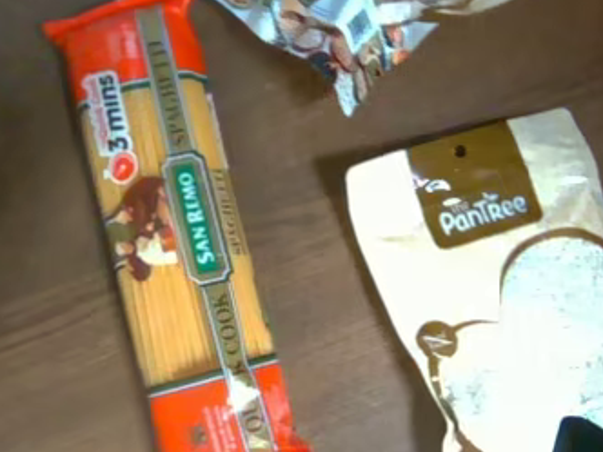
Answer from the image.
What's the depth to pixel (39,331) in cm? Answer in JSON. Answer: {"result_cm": 37}
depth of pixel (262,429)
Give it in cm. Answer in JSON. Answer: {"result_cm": 32}
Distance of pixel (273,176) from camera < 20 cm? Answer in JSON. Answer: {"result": false}
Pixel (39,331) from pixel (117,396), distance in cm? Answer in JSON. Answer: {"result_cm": 7}
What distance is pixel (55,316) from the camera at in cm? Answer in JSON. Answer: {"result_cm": 37}
